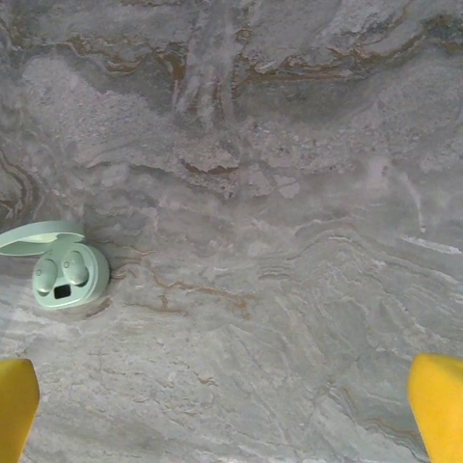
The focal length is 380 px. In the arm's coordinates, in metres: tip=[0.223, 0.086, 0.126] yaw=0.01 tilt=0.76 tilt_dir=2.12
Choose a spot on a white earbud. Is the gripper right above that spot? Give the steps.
White earbud: pixel (75, 272)
Spot straight below the gripper: (318, 337)
Offset right in the image ≈ -0.145 m
Offset up in the image ≈ 0.039 m
Image right, in the arm's axes = (cos(yaw), sin(yaw)) = (cos(0.01), sin(0.01)) = (1.000, 0.010)
Image up, in the arm's axes = (-sin(yaw), cos(yaw)) = (-0.010, 1.000)
Move = offset right · image right + offset up · image up = -0.145 · (1.000, 0.010) + 0.039 · (-0.010, 1.000) = (-0.145, 0.038) m
Target = tip + move = (0.223, 0.086) + (-0.145, 0.038) = (0.078, 0.124) m
Length of the move = √((-0.145)² + 0.038²) = 0.150 m
Lined up (within 0.02 m)? 0.150 ≥ 0.02, so no
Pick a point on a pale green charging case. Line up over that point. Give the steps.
Pale green charging case: pixel (47, 235)
Spot straight below the gripper: (318, 337)
Offset right in the image ≈ -0.148 m
Offset up in the image ≈ 0.060 m
Image right, in the arm's axes = (cos(yaw), sin(yaw)) = (cos(0.01), sin(0.01)) = (1.000, 0.010)
Image up, in the arm's axes = (-sin(yaw), cos(yaw)) = (-0.010, 1.000)
Move = offset right · image right + offset up · image up = -0.148 · (1.000, 0.010) + 0.060 · (-0.010, 1.000) = (-0.149, 0.059) m
Target = tip + move = (0.223, 0.086) + (-0.149, 0.059) = (0.074, 0.145) m
Length of the move = √((-0.149)² + 0.059²) = 0.160 m
Lined up to begin with (within 0.02 m)? 0.160 ≥ 0.02, so no
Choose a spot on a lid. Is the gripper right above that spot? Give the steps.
Lid: pixel (28, 240)
Spot straight below the gripper: (318, 337)
Offset right in the image ≈ -0.161 m
Offset up in the image ≈ 0.058 m
Image right, in the arm's axes = (cos(yaw), sin(yaw)) = (cos(0.01), sin(0.01)) = (1.000, 0.010)
Image up, in the arm's axes = (-sin(yaw), cos(yaw)) = (-0.010, 1.000)
Move = offset right · image right + offset up · image up = -0.161 · (1.000, 0.010) + 0.058 · (-0.010, 1.000) = (-0.162, 0.056) m
Target = tip + move = (0.223, 0.086) + (-0.162, 0.056) = (0.061, 0.142) m
Length of the move = √((-0.162)² + 0.056²) = 0.171 m
Lined up (within 0.02 m)? 0.171 ≥ 0.02, so no
